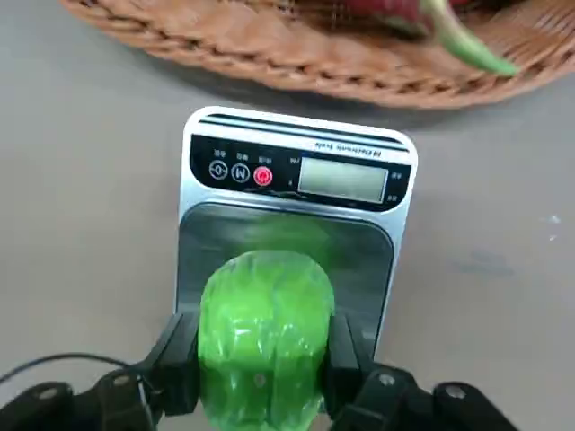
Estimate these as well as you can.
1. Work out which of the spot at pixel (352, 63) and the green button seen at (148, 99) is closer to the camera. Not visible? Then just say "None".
None
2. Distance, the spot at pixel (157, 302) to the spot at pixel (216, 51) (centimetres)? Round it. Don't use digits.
nineteen centimetres
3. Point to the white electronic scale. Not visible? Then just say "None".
(296, 229)
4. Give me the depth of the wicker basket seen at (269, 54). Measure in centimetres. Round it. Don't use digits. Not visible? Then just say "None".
sixteen centimetres
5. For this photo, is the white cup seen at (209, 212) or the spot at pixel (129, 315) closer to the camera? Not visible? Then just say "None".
None
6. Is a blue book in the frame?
no
